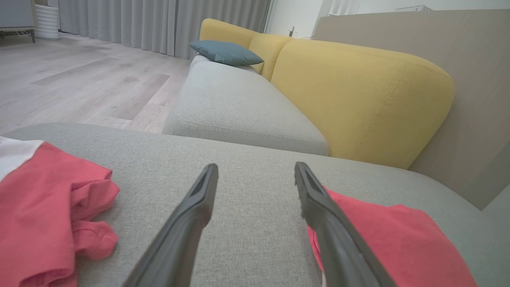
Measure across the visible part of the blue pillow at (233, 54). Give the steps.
Real size ≈ 65.1 cm
Endpoints: (189, 44), (263, 61)
Size in pixels = sqrt((263 - 189)^2 + (61 - 44)^2) = 76 px
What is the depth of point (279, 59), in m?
1.450
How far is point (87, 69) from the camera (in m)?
1.635
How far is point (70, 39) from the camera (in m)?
2.478
